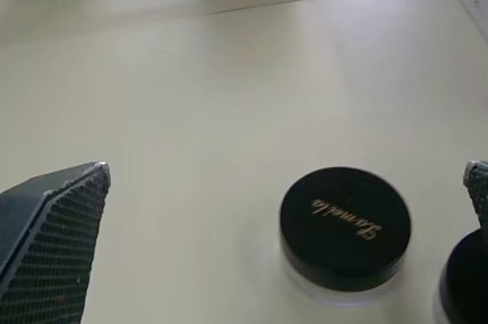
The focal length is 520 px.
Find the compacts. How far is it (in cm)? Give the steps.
Pixel: (343, 225)
Opposite edges: (280, 229), (410, 229)
Size in pixels = 410 − 280 = 130 px
Real size ≈ 5.0 cm
Distance = focal length × real size ÷ size in pixels = 520 × 5.0 ÷ 130 = 20.0 cm
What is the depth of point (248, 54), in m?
0.321
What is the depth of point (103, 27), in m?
0.357
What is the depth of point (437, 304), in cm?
19.8
